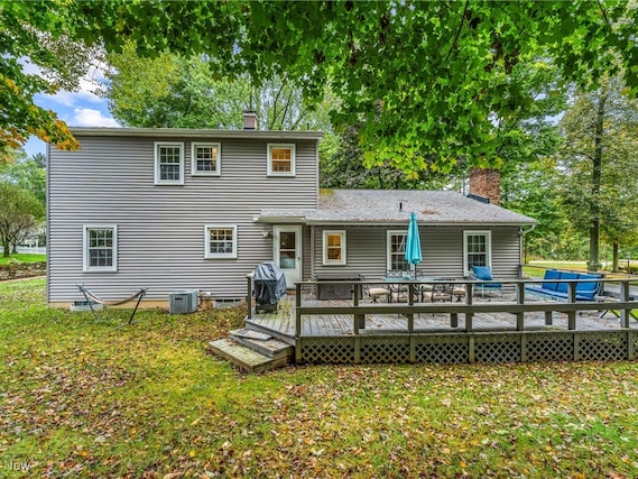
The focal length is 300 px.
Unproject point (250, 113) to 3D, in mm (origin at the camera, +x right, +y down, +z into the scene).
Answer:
(-2505, -4622, 11134)

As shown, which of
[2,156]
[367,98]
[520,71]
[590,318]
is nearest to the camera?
[367,98]

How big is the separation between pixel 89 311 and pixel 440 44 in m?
11.6

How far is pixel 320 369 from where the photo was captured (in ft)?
17.5

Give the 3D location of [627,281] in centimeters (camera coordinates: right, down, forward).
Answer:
(589, 79, 556)

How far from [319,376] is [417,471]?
7.73 feet

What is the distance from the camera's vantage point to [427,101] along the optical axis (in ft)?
11.8

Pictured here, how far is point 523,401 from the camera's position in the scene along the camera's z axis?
13.7 ft

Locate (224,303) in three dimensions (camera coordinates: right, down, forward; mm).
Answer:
(-3159, 2155, 10205)

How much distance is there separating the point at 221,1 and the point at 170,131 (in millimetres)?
7764

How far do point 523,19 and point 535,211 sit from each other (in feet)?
57.2

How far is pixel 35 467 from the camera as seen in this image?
10.2 ft

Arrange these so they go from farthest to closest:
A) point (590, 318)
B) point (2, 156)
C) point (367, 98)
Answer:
point (2, 156) > point (590, 318) > point (367, 98)

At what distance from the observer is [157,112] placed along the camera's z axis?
20959 mm

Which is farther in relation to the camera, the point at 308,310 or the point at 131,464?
the point at 308,310

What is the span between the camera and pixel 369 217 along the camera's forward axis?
9745 millimetres

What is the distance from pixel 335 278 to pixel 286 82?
6.67 m

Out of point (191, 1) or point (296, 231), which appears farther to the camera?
point (296, 231)

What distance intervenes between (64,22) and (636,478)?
1092cm

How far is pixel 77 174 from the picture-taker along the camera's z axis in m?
10.0

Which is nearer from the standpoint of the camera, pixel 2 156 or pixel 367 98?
pixel 367 98

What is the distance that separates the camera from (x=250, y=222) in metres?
10.4

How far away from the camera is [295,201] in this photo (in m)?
10.5
